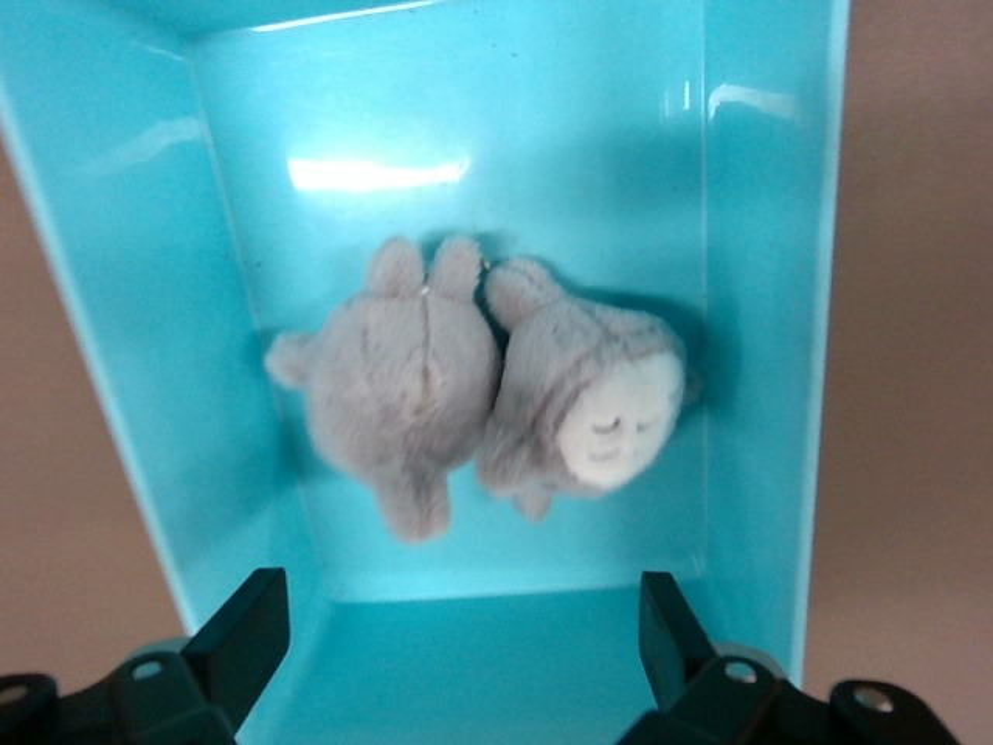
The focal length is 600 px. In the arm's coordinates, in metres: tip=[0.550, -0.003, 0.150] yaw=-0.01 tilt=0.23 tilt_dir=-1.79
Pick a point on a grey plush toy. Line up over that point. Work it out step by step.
Grey plush toy: at (397, 373)
Where the gripper would land: (485, 467)
Gap right in the picture ≈ -0.032 m
Gap up in the picture ≈ 0.042 m
Picture right, in the arm's axes = (cos(yaw), sin(yaw)) = (cos(-0.01), sin(-0.01)) = (1.000, -0.010)
Picture up, in the arm's axes = (-sin(yaw), cos(yaw)) = (0.010, 1.000)
Move = gap right · picture right + gap up · picture up = -0.032 · (1.000, -0.010) + 0.042 · (0.010, 1.000) = (-0.032, 0.042) m
New position = tip + move = (0.550, -0.003) + (-0.032, 0.042) = (0.518, 0.039) m
Length of the move = √((-0.032)² + 0.042²) = 0.053 m
Lined up already (within 0.02 m)? 0.053 ≥ 0.02, so no
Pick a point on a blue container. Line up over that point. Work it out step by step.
Blue container: at (219, 155)
Where the gripper would land: (485, 467)
Gap right in the picture ≈ -0.122 m
Gap up in the picture ≈ 0.125 m
Picture right, in the arm's axes = (cos(yaw), sin(yaw)) = (cos(-0.01), sin(-0.01)) = (1.000, -0.010)
Picture up, in the arm's axes = (-sin(yaw), cos(yaw)) = (0.010, 1.000)
Move = gap right · picture right + gap up · picture up = -0.122 · (1.000, -0.010) + 0.125 · (0.010, 1.000) = (-0.121, 0.126) m
New position = tip + move = (0.550, -0.003) + (-0.121, 0.126) = (0.429, 0.123) m
Length of the move = √((-0.121)² + 0.126²) = 0.175 m
Lined up already (within 0.02 m)? 0.175 ≥ 0.02, so no
